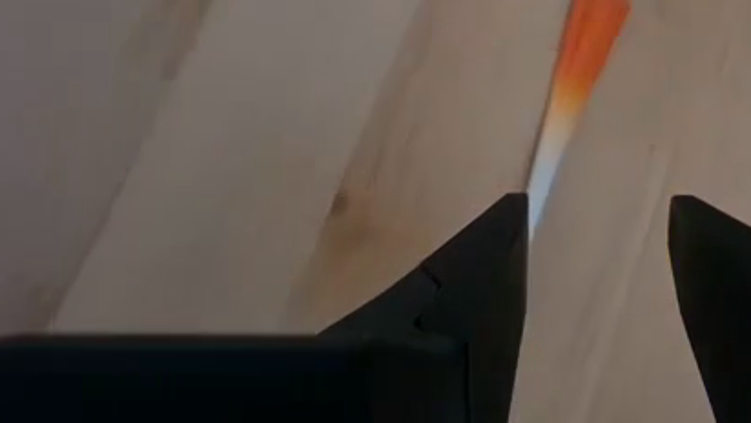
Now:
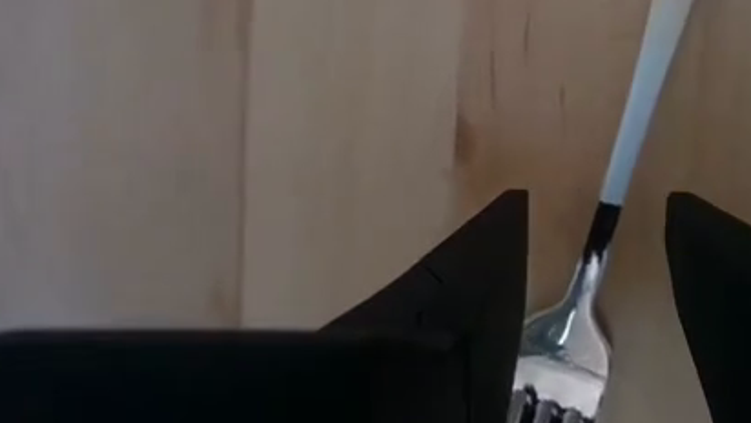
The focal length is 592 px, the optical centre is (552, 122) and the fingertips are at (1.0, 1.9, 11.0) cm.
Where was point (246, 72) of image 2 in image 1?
[169, 97]
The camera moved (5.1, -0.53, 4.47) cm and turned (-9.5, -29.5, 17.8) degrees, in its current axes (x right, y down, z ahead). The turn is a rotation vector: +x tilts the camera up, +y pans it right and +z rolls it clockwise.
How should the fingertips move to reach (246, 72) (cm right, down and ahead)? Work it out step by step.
Same point in image 1: (169, 97)
Lens distortion: small
With the camera's turn undone = (169, 97) rotated by (9.5, 29.5, -17.8) degrees = (507, 67)
Shift in x = 507 - 246 = 261 px
Pixels from centre = 507 - 552 = -45 px
Depth = (focal length × move right - pixels from centre × move ahead) / shift = (592 × 5.1 - (-45) × 4.47) / 261 = (3019.2 - (-201.15)) / 261 = 3220.35 / 261 = 12.3 cm
Right of the camera = (x - centre x) × depth / focal length = (246 - 552) × 12.3 / 592 = -6.4 cm
Down from the camera = (y - centre y) × depth / focal length = (72 - 122) × 12.3 / 592 = -1.0 cm
Offset = (right, down, depth) - fingertips = (-6.4, -1.0, 12.3) - (1.0, 1.9, 11.0) = (-7.4, -2.9, 1.3) cm
Between the fingers? no
